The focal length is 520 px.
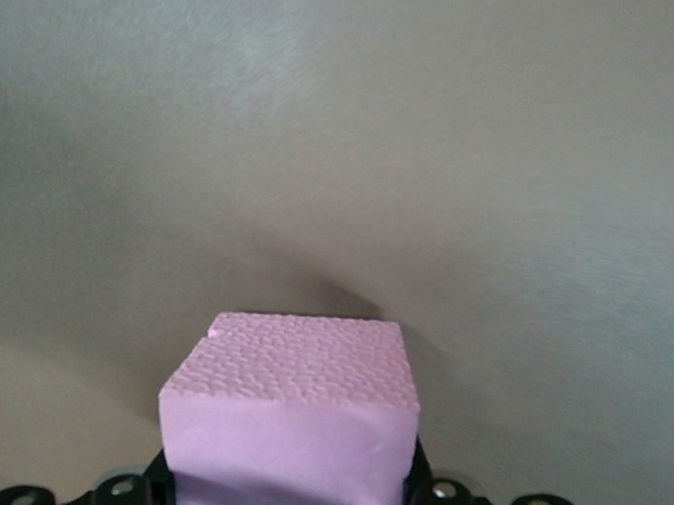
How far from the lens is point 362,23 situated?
164mm

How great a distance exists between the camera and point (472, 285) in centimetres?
17.8

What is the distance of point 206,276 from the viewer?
0.599 feet

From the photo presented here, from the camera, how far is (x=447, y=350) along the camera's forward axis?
0.184 meters

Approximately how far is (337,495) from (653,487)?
139 millimetres

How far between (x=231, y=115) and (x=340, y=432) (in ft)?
0.354

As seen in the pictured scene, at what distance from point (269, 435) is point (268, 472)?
0.033 feet

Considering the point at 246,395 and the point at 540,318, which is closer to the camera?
the point at 246,395

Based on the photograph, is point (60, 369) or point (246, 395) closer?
point (246, 395)

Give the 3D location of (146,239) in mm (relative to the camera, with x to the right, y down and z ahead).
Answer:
(-67, -5, 181)

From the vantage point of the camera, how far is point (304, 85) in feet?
0.552

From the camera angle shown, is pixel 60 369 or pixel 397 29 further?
pixel 60 369

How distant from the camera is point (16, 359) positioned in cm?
19.3

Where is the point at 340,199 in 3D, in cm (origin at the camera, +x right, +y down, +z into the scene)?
(0.1, -1.8, 17.5)

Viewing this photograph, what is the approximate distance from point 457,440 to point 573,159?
10.8 cm

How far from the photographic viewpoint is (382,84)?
167 mm

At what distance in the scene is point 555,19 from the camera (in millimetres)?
161

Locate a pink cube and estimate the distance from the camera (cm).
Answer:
(289,434), 11.9 cm
